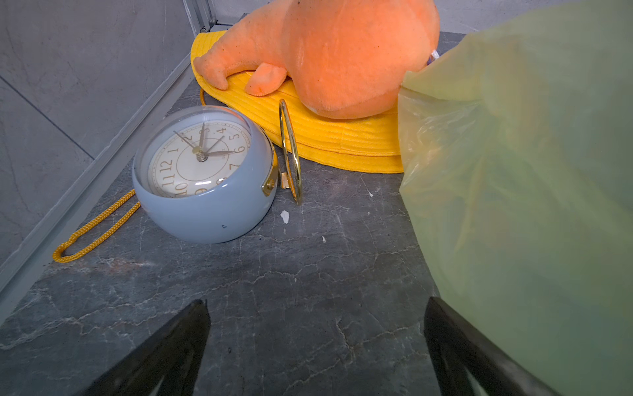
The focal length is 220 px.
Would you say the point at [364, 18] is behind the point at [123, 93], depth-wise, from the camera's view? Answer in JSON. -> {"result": false}
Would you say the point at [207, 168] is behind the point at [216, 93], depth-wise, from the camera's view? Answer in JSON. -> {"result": false}
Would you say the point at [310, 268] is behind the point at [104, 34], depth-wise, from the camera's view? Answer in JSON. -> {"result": false}
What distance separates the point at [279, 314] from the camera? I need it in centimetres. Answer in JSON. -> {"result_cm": 13.3}
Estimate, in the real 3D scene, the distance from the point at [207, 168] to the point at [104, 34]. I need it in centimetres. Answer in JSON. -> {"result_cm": 25.6}
